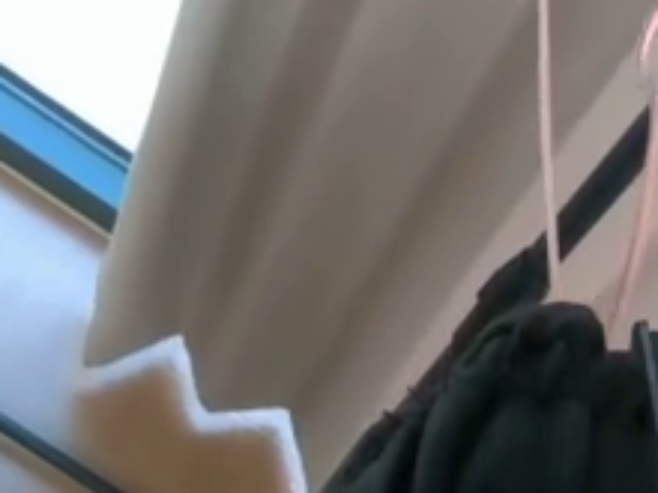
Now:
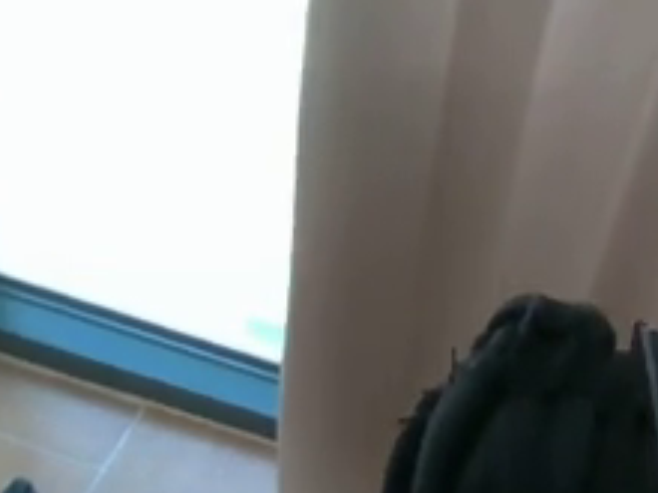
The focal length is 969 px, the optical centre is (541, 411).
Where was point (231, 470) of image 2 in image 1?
[32, 236]
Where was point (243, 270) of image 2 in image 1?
[99, 22]
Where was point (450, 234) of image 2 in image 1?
[305, 25]
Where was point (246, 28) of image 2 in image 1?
out of view
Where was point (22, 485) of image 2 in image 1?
out of view
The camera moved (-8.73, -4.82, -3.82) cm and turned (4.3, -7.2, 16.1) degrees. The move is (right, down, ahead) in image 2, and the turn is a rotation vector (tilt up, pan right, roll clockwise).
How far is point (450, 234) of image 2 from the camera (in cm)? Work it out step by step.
Same point in image 1: (305, 25)
Lens distortion: small
Without the rotation = (305, 25) rotated by (-4.3, 7.2, -16.1) degrees = (351, 175)
Parallax in x = 351 - 450 = -99 px
Pixels from centre = 351 - 541 = -190 px
Depth = (focal length · move right - pixels from centre · move ahead) / parallax = (969 · (-8.73) - (-190) · (-3.82)) / (-99) = (-8459.37 - 725.8) / (-99) = -9185.17 / (-99) = 92.8 cm
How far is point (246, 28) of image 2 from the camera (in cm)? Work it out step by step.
Same point in image 1: out of view, so can't triangulate
Depth ≈ 103.9 cm
